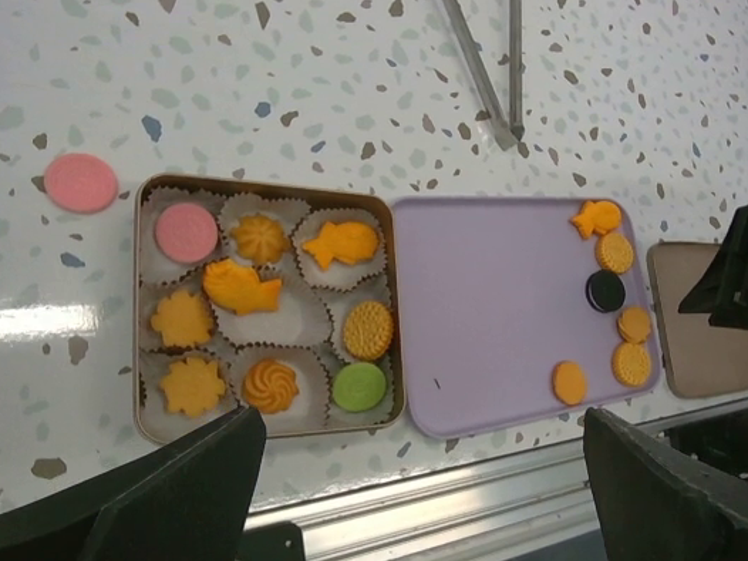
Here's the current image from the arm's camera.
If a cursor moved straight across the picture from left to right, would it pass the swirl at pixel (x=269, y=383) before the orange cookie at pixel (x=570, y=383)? Yes.
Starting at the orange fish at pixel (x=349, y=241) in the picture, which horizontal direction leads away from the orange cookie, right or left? Left.
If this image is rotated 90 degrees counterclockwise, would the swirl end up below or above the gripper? Below.
